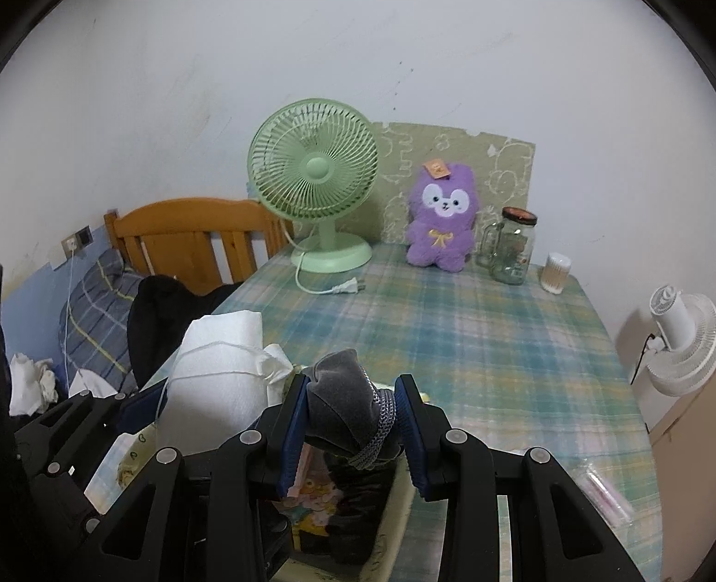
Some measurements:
| nearest to cam (the spot at <165, 353>|the spot at <309, 212>) | The spot at <309, 212>. |
| camera range to the spot at <306, 112> | 37.2 cm. |
| foreground pick, the spot at <290, 418> vs the spot at <504, 247> | The spot at <290, 418>. |
